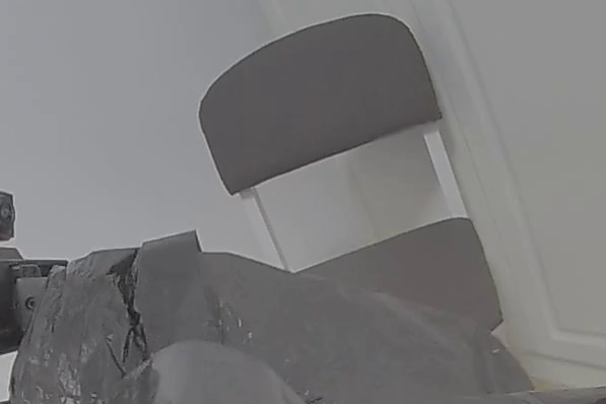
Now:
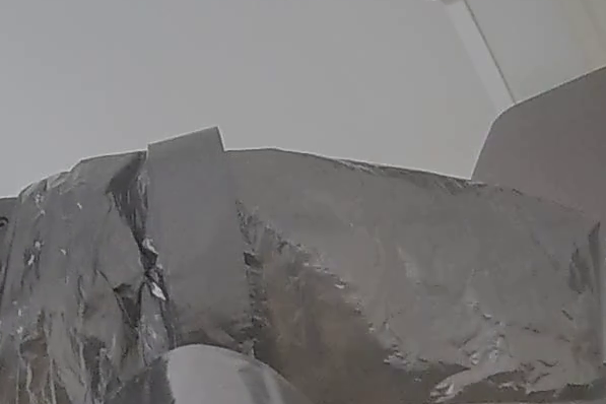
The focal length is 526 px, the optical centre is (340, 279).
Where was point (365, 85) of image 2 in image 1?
hidden
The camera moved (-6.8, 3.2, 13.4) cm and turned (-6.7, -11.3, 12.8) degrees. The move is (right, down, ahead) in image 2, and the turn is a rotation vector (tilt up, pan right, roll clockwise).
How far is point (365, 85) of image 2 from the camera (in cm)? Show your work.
In image 1: hidden, so can't triangulate
Estimated depth ≈ 88.8 cm
